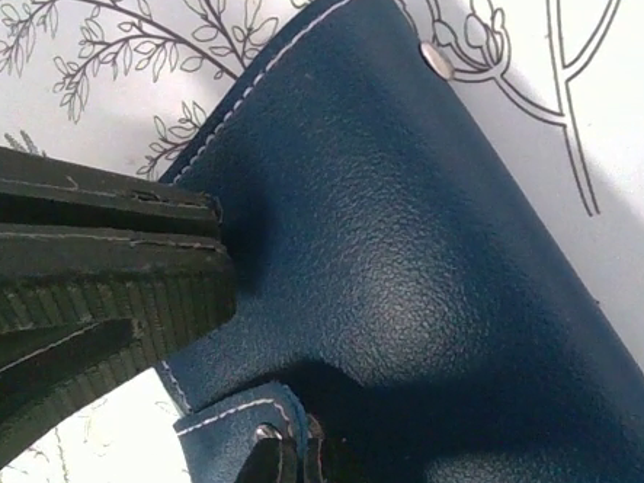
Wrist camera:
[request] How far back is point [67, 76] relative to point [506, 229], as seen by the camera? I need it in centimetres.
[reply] Approximately 5.9 cm
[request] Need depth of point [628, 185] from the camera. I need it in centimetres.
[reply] Approximately 8.5 cm
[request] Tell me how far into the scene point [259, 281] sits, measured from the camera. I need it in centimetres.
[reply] Approximately 10.1 cm
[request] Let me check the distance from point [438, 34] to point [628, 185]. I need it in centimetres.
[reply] Approximately 3.5 cm
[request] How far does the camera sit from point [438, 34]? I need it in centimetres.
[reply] Approximately 9.5 cm
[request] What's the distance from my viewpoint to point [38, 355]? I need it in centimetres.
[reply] Approximately 9.5 cm
